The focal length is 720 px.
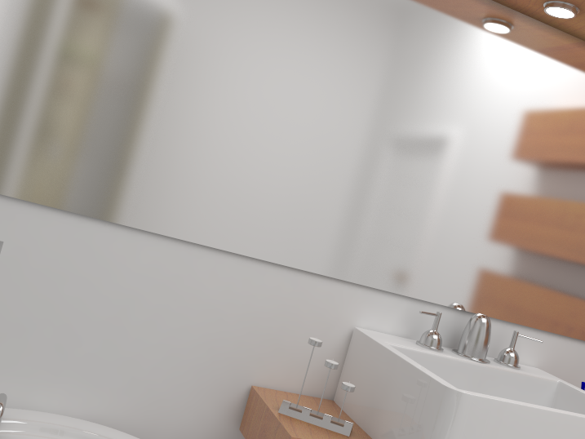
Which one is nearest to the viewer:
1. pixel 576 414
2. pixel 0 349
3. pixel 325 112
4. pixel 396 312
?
pixel 576 414

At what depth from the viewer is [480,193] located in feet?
6.90

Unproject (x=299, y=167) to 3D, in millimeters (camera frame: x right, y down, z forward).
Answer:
(20, -138, 1926)

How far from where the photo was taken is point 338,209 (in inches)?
77.6

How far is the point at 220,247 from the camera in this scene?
188 centimetres

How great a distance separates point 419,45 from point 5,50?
1.06 metres

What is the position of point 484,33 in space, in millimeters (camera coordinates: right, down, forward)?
(551, -533, 2049)

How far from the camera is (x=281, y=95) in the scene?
1.89 m

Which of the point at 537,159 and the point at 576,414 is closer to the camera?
the point at 576,414

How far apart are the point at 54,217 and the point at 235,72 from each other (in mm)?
571

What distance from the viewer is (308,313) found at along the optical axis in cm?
199

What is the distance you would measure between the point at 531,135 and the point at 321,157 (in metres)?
0.67

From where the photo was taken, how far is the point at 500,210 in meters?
2.13

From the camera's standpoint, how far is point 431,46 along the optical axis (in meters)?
2.00

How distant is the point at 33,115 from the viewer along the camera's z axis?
1.71m

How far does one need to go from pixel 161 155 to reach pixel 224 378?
611mm

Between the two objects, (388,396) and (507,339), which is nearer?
(388,396)

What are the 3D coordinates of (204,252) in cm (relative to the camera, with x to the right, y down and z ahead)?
(-23, 9, 188)

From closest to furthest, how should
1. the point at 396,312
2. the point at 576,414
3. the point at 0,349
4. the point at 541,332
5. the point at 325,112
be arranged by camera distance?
the point at 576,414 → the point at 0,349 → the point at 325,112 → the point at 396,312 → the point at 541,332

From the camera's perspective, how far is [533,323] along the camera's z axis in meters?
2.21

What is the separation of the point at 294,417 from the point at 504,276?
0.80 metres

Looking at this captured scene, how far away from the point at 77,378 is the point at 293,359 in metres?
0.56
